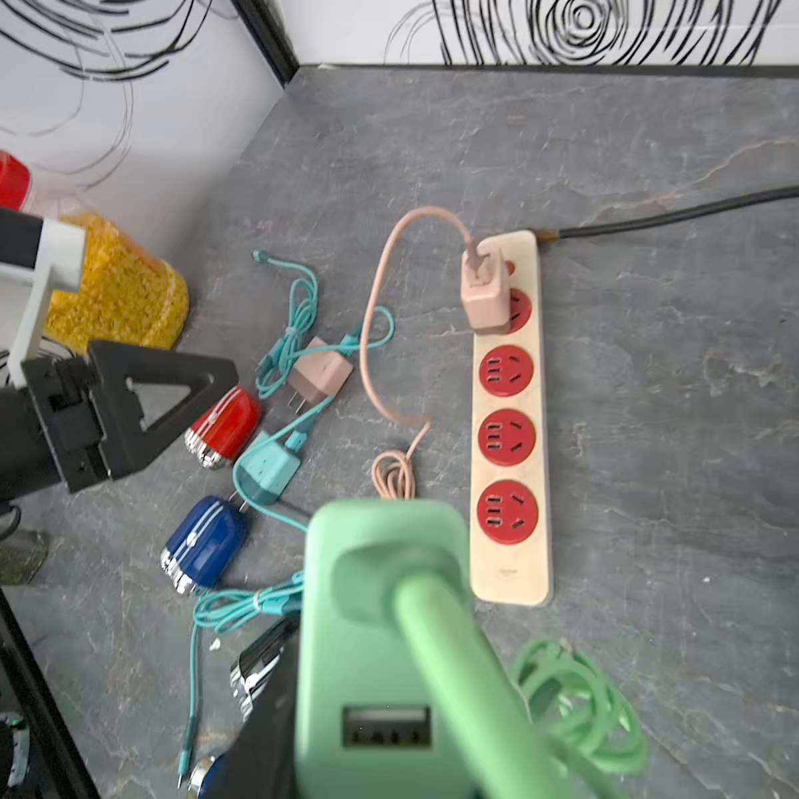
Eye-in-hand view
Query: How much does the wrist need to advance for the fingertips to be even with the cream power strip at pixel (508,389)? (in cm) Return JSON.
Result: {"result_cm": 21.0}
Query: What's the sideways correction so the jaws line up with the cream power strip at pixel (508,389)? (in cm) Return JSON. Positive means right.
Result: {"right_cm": 8.1}
